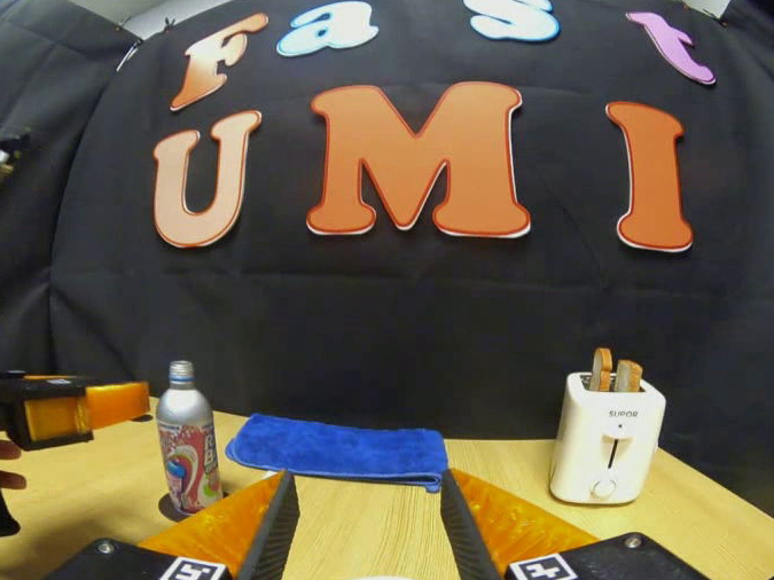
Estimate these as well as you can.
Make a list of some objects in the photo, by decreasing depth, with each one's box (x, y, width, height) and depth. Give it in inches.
orange letter: [154, 110, 107, 138]; 26.6 in
orange letter: [307, 83, 223, 154]; 20.3 in
blue towel: [225, 414, 222, 79]; 20.1 in
metal bottle: [156, 360, 66, 155]; 12.6 in
white toaster: [549, 373, 116, 131]; 12.6 in

